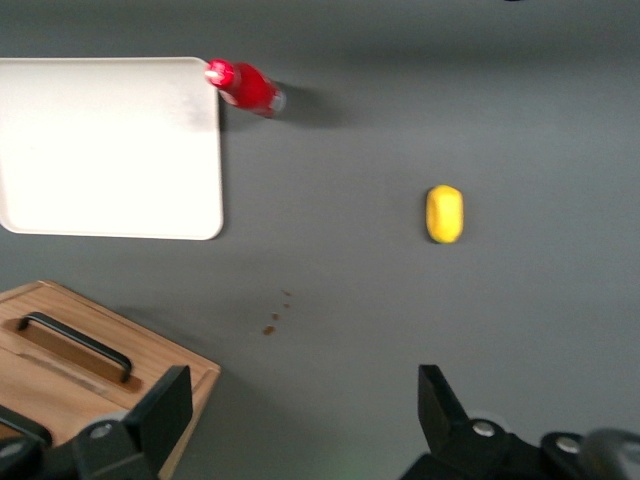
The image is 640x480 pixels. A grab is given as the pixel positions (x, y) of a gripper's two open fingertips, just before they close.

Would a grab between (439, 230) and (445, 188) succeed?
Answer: No

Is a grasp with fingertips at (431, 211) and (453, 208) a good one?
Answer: No

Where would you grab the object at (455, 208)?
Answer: [[420, 214], [464, 213]]

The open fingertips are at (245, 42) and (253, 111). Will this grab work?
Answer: No

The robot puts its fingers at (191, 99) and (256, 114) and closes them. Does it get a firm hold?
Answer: No

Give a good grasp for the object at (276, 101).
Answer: [[226, 45], [237, 113]]

